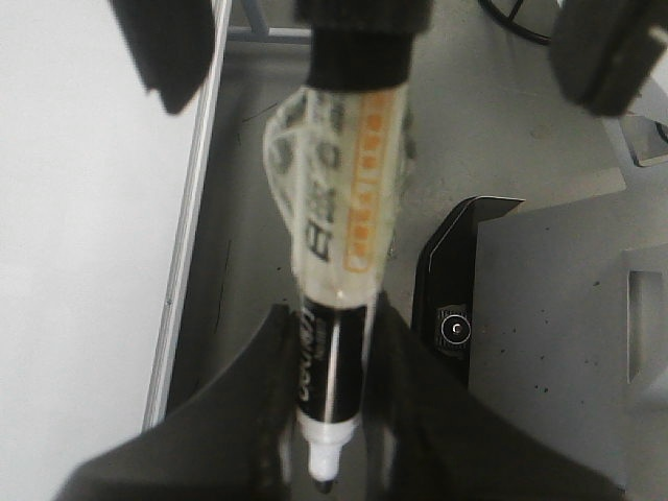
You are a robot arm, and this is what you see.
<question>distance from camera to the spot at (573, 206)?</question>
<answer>24.2 inches.</answer>
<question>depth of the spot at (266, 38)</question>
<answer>43.8 inches.</answer>
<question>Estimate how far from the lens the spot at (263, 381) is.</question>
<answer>3.3 inches.</answer>
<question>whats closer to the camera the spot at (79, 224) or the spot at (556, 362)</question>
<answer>The spot at (79, 224).</answer>
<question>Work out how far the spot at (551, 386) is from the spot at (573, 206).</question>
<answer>8.4 inches.</answer>
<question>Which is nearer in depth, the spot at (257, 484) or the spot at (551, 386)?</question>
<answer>The spot at (257, 484).</answer>
